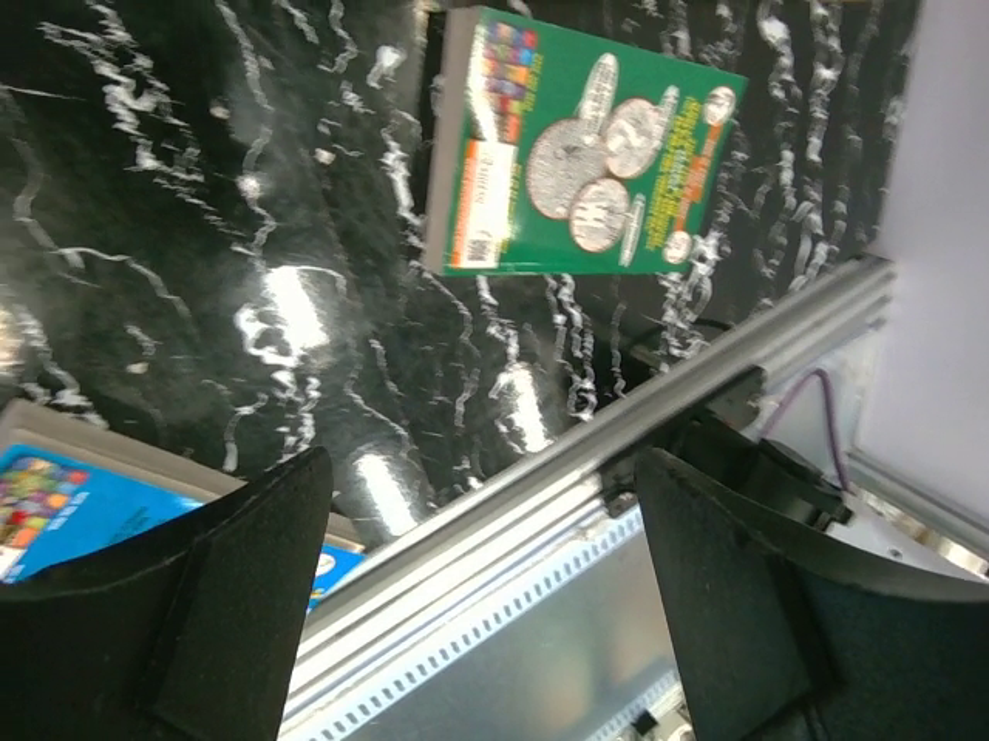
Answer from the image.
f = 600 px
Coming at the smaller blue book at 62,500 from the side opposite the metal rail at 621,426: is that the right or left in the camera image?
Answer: left
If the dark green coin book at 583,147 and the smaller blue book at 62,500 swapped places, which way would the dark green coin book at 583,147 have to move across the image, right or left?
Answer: left
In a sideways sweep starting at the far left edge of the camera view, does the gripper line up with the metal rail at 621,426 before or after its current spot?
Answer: after
